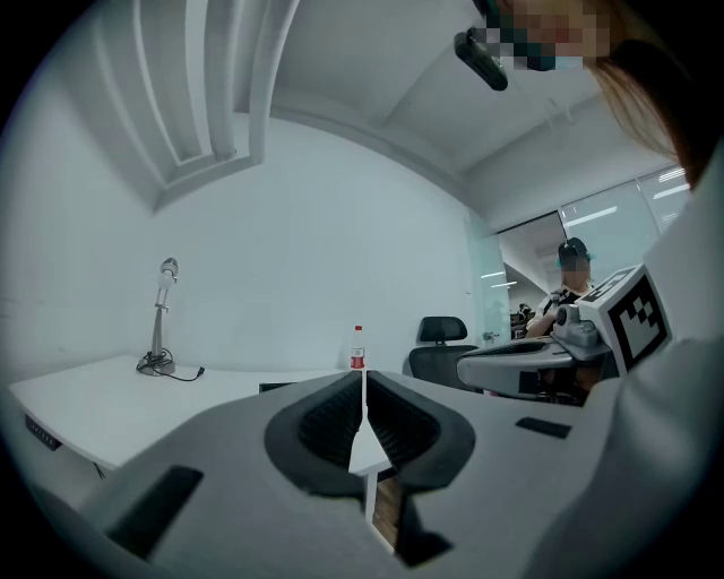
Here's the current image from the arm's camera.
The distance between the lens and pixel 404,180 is four feet.
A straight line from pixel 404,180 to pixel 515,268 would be eleven feet long.
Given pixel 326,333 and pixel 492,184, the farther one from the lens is pixel 492,184.
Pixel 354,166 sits four feet from the camera.
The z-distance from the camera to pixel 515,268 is nine feet.
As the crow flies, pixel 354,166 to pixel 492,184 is eight feet.
